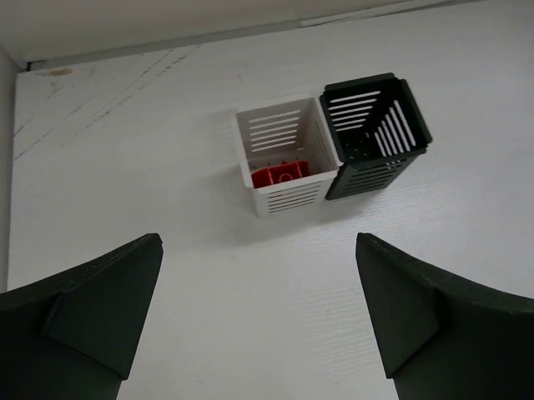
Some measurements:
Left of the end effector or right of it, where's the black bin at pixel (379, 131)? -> Right
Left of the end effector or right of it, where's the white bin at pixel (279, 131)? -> Right
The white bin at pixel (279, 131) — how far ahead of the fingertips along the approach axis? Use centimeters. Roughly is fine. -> About 19cm
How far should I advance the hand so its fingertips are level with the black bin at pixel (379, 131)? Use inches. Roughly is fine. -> About 8in
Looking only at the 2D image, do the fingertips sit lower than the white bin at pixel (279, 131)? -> Yes
